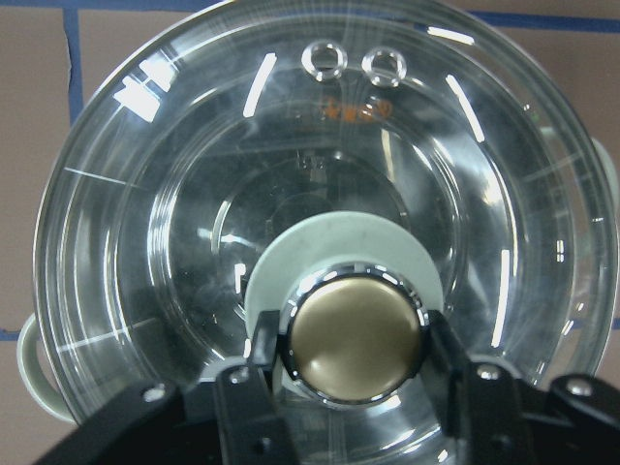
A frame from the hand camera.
1. Pixel [79, 157] or pixel [338, 288], farther from camera? Answer in JSON.
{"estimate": "pixel [79, 157]"}
2. 26 cm: is pixel [515, 325] farther than that from the camera? Answer in JSON.
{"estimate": false}
3. distance from camera to pixel [87, 40] in cm? Answer in JSON.
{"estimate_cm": 29.4}
4. Checking: how far is pixel [144, 397] from pixel [87, 40] in cm? Answer in JSON.
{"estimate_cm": 27.4}
